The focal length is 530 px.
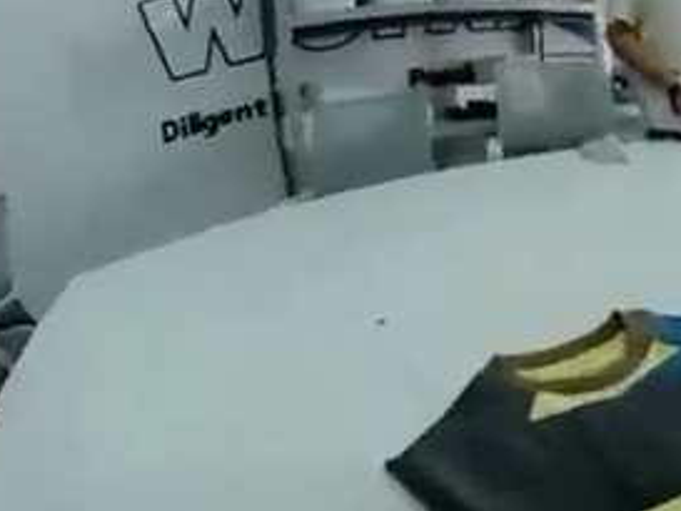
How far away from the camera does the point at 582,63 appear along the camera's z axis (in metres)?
2.213

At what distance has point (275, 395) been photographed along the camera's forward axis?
0.422 meters

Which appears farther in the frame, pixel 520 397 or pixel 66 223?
pixel 66 223

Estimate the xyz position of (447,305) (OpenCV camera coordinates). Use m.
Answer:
(0.105, 0.048, 0.508)

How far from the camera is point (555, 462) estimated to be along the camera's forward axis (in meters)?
0.269

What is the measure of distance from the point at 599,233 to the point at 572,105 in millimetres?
1864

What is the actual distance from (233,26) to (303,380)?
2442 mm

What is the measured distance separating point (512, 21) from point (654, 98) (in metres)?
1.786

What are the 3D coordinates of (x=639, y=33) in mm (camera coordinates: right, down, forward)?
(797, -688, 1266)

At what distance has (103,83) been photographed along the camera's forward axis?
91.57 inches

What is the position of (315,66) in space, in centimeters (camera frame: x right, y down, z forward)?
(-17.3, -96.3, 260.2)

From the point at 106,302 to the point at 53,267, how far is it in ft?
6.566

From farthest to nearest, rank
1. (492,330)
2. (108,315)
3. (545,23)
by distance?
(545,23) → (108,315) → (492,330)

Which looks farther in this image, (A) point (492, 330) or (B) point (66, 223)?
(B) point (66, 223)

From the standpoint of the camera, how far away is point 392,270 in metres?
0.623

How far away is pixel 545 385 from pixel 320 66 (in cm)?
251.7

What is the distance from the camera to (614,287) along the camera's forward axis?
0.471 meters

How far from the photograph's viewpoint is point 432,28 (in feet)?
8.872

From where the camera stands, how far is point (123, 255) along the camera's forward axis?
8.351ft

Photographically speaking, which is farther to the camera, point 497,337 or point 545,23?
point 545,23

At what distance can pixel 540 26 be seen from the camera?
2766mm

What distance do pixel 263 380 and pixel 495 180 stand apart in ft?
2.186

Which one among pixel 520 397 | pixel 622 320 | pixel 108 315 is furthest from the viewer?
pixel 108 315
